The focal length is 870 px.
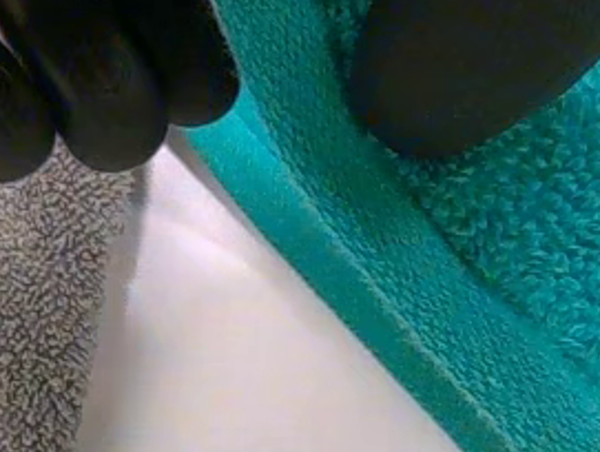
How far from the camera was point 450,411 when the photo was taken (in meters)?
0.187

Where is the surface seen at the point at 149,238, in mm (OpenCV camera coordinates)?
(-41, 3, 235)

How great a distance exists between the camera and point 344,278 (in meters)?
0.211

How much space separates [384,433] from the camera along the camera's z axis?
192 mm

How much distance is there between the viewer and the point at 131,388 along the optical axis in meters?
0.209

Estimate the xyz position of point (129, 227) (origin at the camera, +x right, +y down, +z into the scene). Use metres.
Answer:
(-0.047, 0.000, 0.239)

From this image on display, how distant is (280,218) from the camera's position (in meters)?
0.229

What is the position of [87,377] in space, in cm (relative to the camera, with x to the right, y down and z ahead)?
(-5.2, 3.7, 20.9)

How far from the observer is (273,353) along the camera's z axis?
208 mm

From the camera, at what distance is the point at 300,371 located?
8.04 inches

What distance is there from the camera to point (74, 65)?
0.115 meters

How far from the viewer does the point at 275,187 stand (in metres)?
0.230
